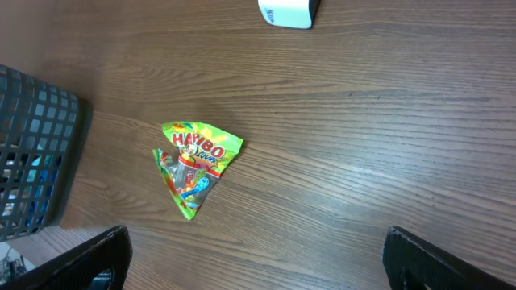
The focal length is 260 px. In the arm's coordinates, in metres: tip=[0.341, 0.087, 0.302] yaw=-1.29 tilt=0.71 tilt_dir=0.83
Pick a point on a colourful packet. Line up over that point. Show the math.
Colourful packet: at (208, 146)
Spot straight below the gripper: (344, 199)
Gap right in the picture ≈ -0.204 m
Gap up in the picture ≈ 0.083 m
Picture right, in the arm's axes = (cos(yaw), sin(yaw)) = (cos(-1.29), sin(-1.29)) = (0.277, -0.961)
Picture up, in the arm's axes = (-sin(yaw), cos(yaw)) = (0.961, 0.277)
Move = gap right × picture right + gap up × picture up = -0.204 × (0.277, -0.961) + 0.083 × (0.961, 0.277) = (0.023, 0.219) m
Target = tip + move = (0.341, 0.087) + (0.023, 0.219) = (0.364, 0.306) m
Length of the move = √(0.023² + 0.219²) = 0.220 m
Lined up before moving (within 0.02 m)? 0.220 ≥ 0.02, so no
